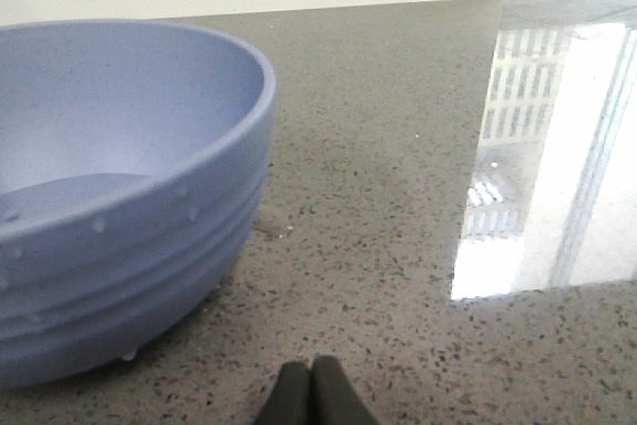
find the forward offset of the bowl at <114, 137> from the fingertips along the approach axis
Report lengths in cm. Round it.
approximately 13 cm
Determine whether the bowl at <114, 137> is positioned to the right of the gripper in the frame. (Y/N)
N
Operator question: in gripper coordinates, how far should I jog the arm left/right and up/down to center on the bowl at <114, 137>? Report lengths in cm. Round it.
8 cm to the left, then 4 cm up
